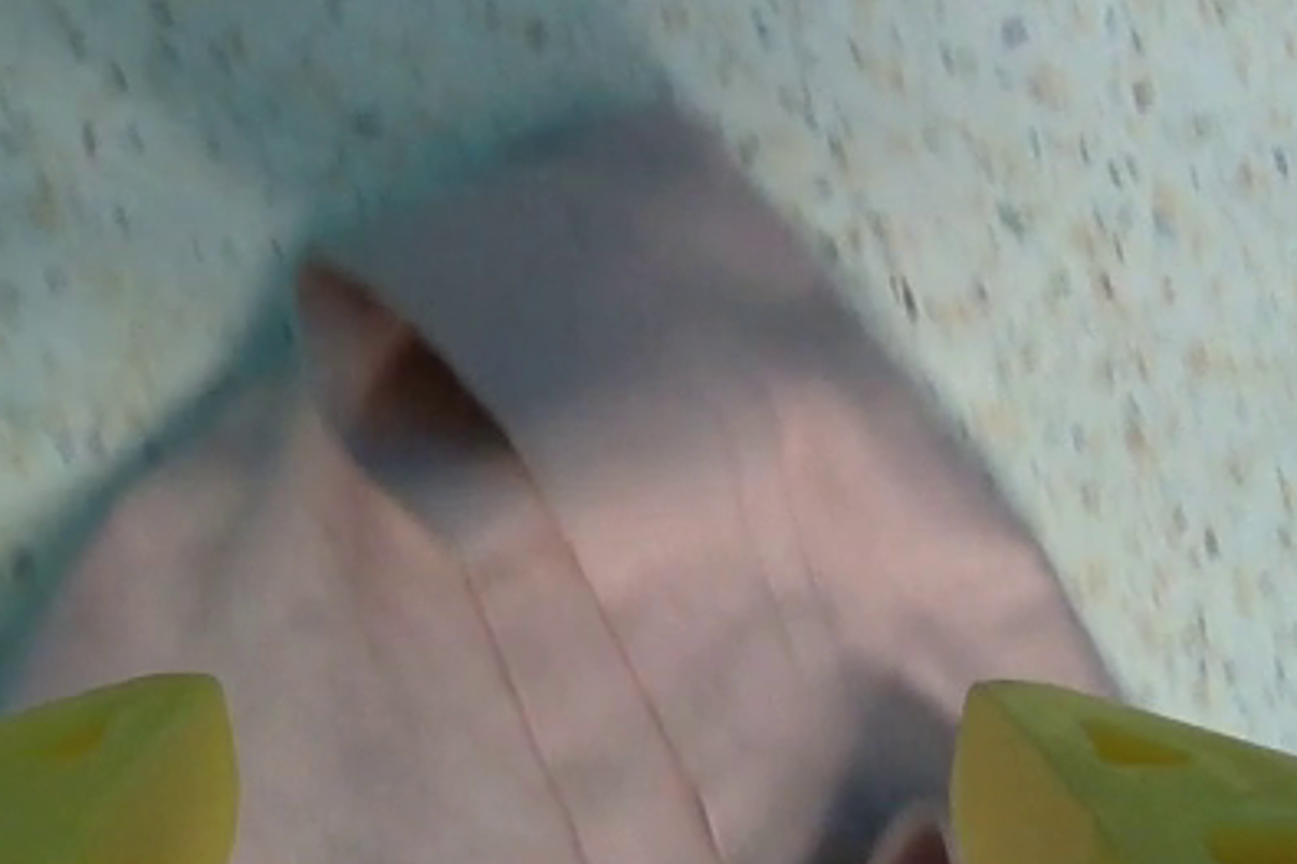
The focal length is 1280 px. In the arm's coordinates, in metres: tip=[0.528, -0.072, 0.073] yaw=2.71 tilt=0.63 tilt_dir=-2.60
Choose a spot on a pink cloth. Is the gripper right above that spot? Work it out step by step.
Pink cloth: at (592, 586)
Spot straight below the gripper: (405, 594)
Error right in the image ≈ 0.022 m
Error up in the image ≈ -0.001 m
Image right, in the arm's axes = (cos(yaw), sin(yaw)) = (cos(2.71), sin(2.71)) = (-0.908, 0.418)
Image up, in the arm's axes = (-sin(yaw), cos(yaw)) = (-0.418, -0.908)
Move = error right × image right + error up × image up = 0.022 × (-0.908, 0.418) + (-0.001) × (-0.418, -0.908) = (-0.020, 0.010) m
Goal = tip + move = (0.528, -0.072) + (-0.020, 0.010) = (0.508, -0.062) m
Length of the move = √((-0.020)² + 0.010²) = 0.022 m
Lined up (within 0.02 m)? 0.022 ≥ 0.02, so no
